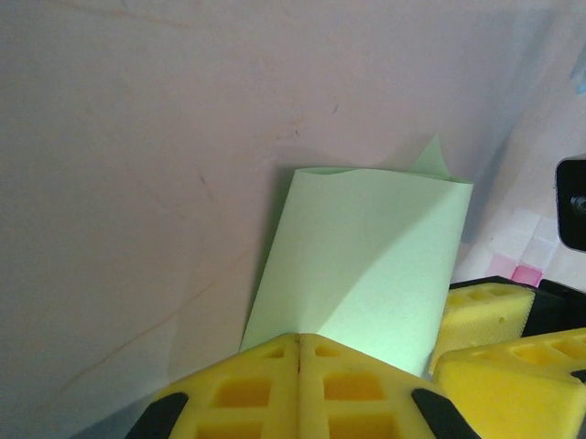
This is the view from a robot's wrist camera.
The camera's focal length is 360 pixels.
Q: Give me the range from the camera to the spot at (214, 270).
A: Close to 0.064 m.
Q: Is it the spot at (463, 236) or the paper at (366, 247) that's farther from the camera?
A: The spot at (463, 236) is farther.
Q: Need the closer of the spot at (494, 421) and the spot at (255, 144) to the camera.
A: The spot at (255, 144) is nearer the lens.
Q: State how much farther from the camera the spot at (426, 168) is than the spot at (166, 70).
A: Looks like 0.069 m.
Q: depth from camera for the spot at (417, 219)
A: About 0.107 m.
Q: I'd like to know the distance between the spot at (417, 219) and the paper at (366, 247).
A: Close to 0.022 m.
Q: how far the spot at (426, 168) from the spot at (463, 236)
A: Just about 0.081 m.
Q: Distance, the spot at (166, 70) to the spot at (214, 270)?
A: approx 0.034 m
